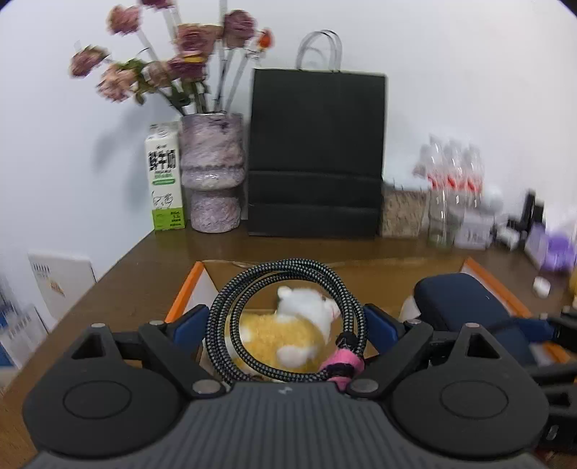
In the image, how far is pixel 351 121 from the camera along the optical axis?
44.8 cm

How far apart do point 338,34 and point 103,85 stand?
0.489 meters

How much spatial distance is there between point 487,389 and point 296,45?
639 mm

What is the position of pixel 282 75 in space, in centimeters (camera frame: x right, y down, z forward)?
(-0.9, -30.6, 43.0)

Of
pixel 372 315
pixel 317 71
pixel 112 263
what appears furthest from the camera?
pixel 112 263

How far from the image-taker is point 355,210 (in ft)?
1.664

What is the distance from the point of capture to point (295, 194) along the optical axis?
1.656ft

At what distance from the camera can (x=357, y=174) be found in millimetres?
483

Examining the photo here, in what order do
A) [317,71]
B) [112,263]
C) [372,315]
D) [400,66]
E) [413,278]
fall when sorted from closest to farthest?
1. [372,315]
2. [413,278]
3. [317,71]
4. [400,66]
5. [112,263]

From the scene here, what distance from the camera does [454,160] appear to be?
1.774 ft

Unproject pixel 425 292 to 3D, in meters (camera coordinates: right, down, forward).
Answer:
(0.095, 0.035, 0.166)

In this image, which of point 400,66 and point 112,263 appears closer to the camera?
point 400,66

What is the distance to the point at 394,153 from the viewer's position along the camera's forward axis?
1.871 feet

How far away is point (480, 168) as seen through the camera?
533 millimetres

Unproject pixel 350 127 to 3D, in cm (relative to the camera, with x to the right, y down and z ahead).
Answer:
(11.6, -20.8, 45.2)

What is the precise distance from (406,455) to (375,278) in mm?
272

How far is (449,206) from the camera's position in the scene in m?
0.511

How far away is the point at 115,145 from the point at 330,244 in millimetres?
600

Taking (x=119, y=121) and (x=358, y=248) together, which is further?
(x=119, y=121)

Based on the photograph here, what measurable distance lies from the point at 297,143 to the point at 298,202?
11.2cm

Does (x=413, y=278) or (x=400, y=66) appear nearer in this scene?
(x=413, y=278)

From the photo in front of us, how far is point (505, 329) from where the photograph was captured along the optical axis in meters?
0.123

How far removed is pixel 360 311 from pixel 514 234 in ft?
2.215
